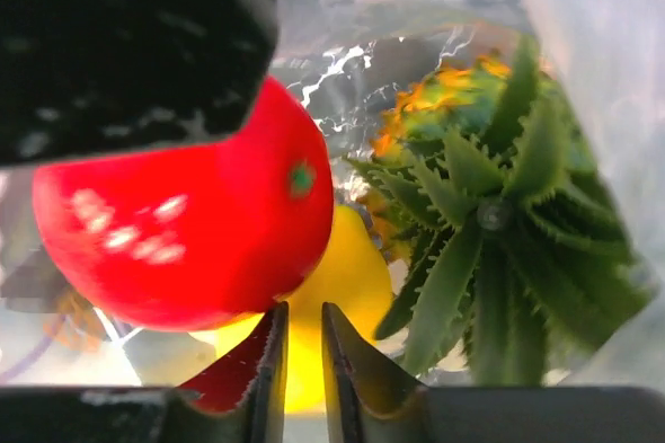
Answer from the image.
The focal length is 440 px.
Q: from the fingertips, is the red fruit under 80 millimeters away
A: Yes
